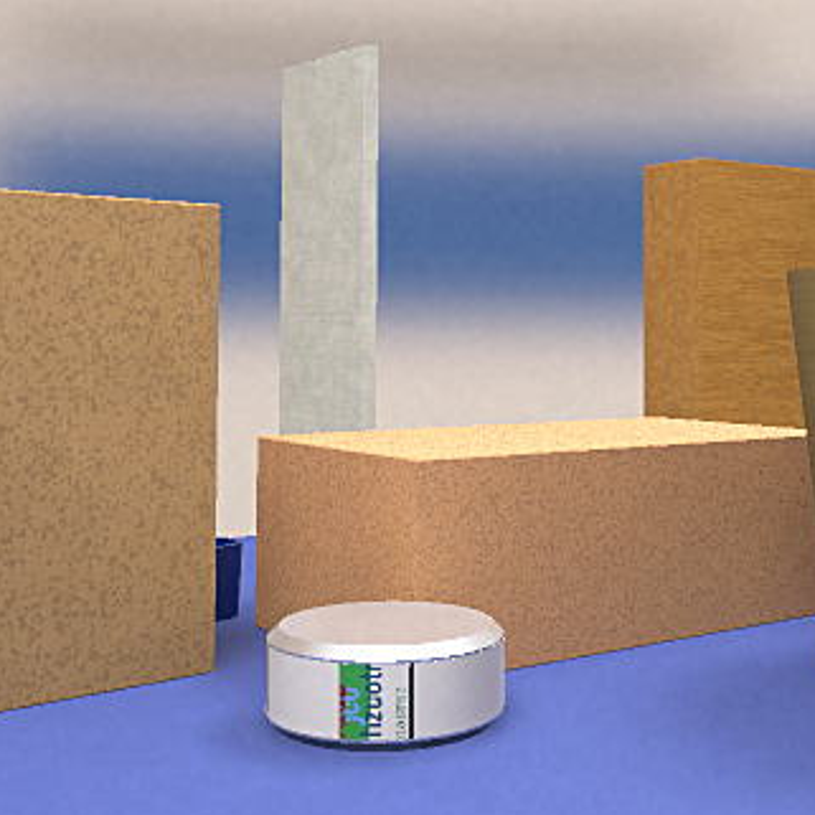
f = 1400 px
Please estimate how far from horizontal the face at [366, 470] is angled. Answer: roughly 90°
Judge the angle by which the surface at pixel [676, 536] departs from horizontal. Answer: roughly 90°
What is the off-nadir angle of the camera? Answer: roughly 87°
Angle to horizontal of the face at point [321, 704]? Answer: roughly 90°
